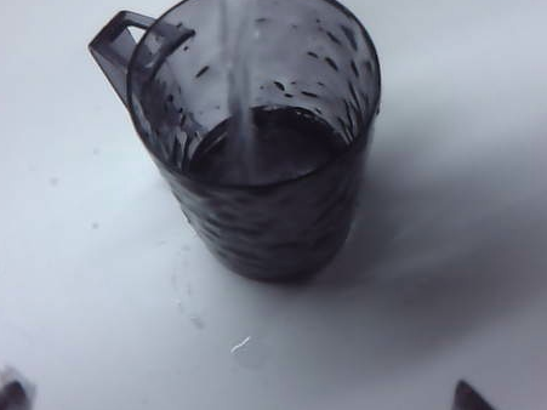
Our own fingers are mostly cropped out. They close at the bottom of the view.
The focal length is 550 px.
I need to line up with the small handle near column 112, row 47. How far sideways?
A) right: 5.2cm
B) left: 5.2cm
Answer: B
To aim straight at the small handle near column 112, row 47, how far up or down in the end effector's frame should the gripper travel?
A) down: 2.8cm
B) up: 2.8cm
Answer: B
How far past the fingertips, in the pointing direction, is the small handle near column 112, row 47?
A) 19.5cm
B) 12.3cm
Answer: B
